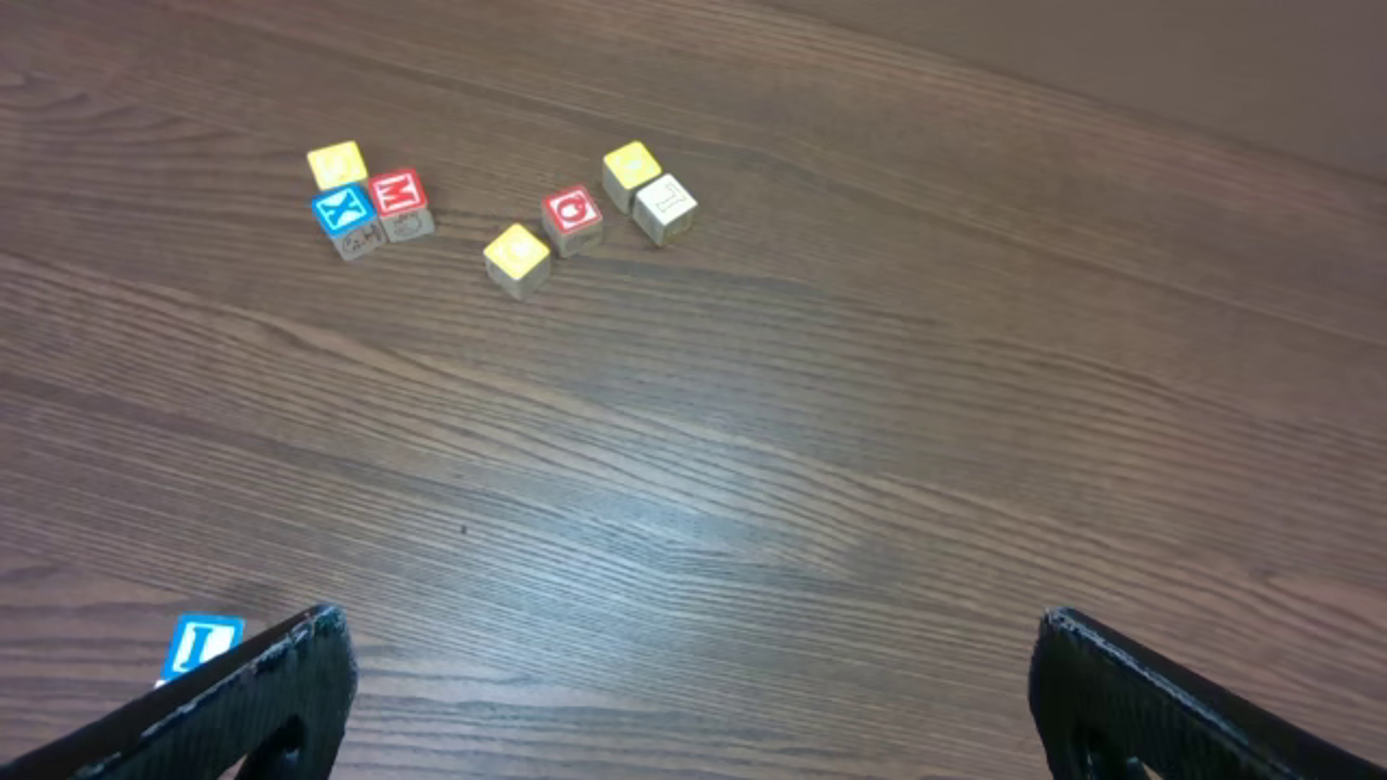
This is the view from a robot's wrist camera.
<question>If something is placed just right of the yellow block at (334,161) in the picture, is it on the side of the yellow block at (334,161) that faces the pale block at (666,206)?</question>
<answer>yes</answer>
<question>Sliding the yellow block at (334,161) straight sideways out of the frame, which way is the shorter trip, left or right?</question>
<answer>left</answer>
